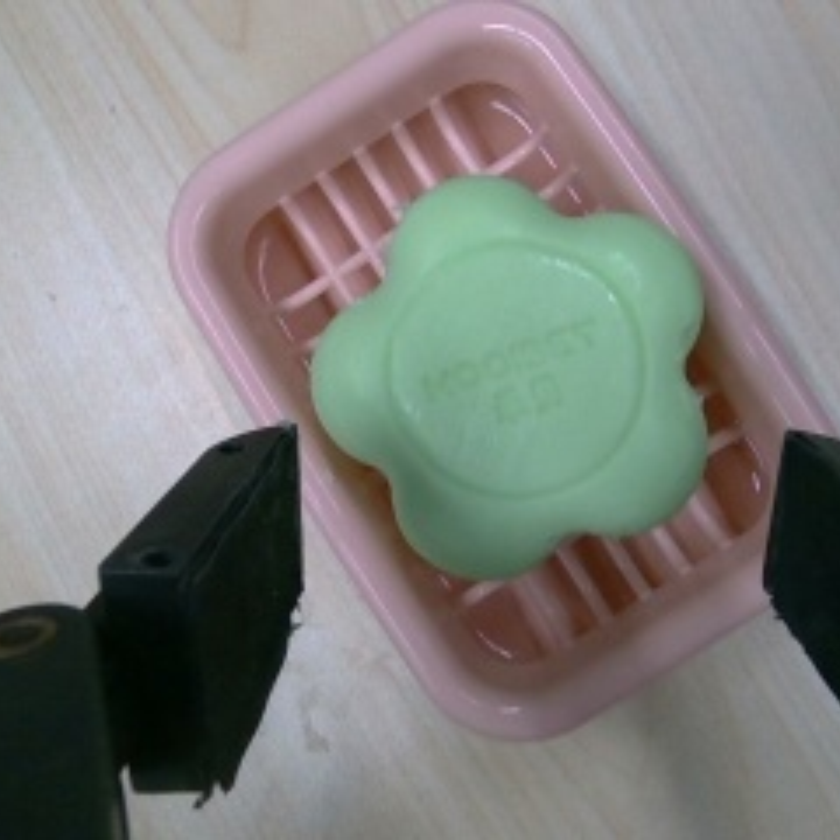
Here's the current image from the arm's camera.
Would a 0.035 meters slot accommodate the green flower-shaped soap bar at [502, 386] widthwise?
no
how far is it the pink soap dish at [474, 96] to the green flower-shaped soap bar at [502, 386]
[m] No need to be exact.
0.07
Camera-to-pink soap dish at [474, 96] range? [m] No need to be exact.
0.14
